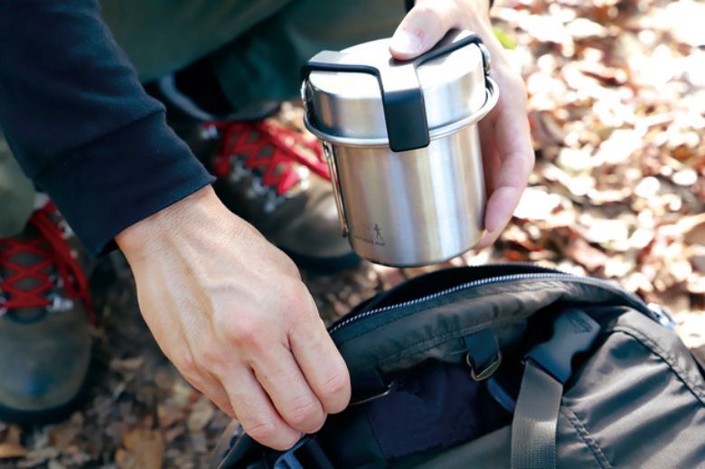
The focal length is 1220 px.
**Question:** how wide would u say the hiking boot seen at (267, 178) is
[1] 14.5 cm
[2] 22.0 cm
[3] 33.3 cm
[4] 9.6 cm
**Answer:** [4] 9.6 cm

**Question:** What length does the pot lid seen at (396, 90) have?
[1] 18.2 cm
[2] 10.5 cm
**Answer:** [2] 10.5 cm

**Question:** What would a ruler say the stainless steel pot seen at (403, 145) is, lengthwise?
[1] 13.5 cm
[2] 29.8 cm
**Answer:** [1] 13.5 cm

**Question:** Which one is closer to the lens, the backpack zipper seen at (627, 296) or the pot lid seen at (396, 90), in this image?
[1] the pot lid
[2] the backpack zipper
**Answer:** [1] the pot lid

